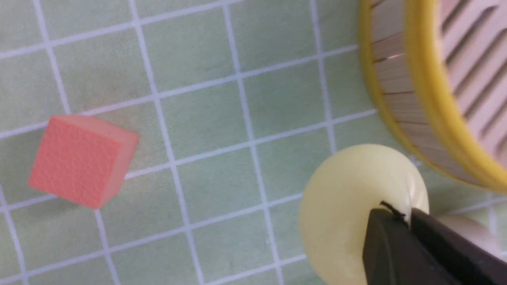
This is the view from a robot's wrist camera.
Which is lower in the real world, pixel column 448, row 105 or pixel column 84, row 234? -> Pixel column 84, row 234
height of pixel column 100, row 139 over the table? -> 4 cm
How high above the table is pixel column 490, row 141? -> 2 cm
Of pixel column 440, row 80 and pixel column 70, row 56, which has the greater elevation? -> Pixel column 440, row 80
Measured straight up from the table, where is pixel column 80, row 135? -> 4 cm
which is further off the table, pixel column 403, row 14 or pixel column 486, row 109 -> Pixel column 403, row 14
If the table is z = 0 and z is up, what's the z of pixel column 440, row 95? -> 6 cm
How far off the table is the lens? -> 21 cm
